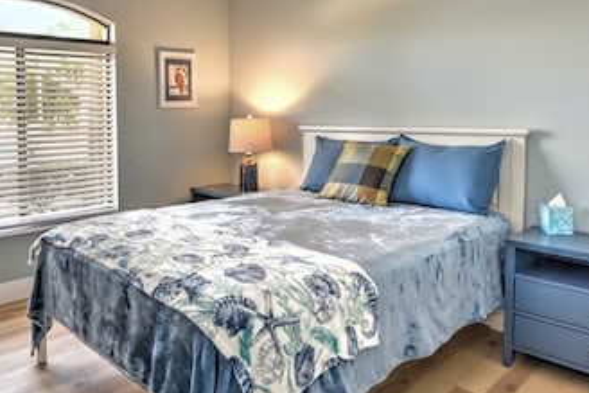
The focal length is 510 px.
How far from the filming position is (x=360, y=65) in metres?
3.74

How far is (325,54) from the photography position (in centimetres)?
394

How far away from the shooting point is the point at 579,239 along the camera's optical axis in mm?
2727

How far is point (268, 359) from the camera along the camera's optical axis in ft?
5.21

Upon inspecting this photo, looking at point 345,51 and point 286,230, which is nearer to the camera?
point 286,230

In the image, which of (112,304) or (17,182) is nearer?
(112,304)

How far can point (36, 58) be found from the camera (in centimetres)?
337

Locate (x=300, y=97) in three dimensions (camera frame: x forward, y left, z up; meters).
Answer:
(4.16, -0.04, 0.82)

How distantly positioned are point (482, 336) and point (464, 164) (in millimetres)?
993

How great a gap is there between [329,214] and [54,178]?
2090 millimetres

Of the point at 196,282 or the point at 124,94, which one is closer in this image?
the point at 196,282

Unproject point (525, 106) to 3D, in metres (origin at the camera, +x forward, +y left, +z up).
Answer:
(3.03, -1.29, 0.53)

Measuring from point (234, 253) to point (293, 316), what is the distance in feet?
1.43

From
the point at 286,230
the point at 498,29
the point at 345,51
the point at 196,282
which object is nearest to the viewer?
the point at 196,282

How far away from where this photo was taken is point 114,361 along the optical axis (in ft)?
6.76

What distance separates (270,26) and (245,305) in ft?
10.5

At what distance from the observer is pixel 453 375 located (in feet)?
8.93

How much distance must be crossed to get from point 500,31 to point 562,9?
0.33 metres

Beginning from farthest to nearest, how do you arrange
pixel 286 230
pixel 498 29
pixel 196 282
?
1. pixel 498 29
2. pixel 286 230
3. pixel 196 282

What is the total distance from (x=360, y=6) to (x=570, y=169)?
175cm

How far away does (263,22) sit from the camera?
4.31 meters

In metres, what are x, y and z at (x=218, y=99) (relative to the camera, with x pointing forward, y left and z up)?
(4.59, 0.71, 0.90)

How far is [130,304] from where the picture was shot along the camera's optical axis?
1936 millimetres
